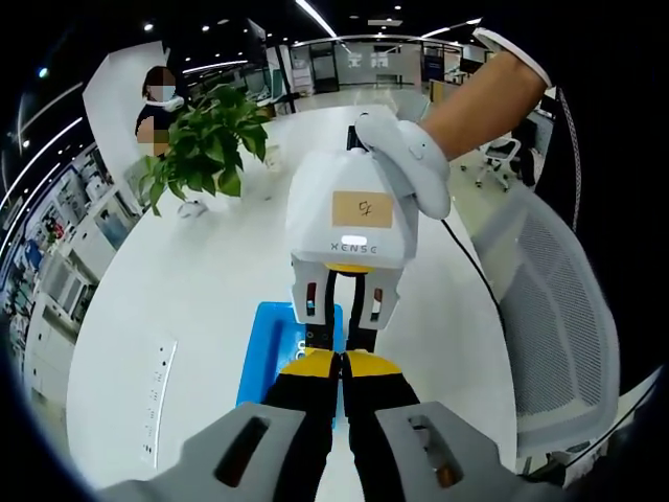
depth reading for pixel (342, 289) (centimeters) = 36.2
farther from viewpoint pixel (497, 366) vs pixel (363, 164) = pixel (497, 366)
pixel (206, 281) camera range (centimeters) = 40.3
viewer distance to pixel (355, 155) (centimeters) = 9.8
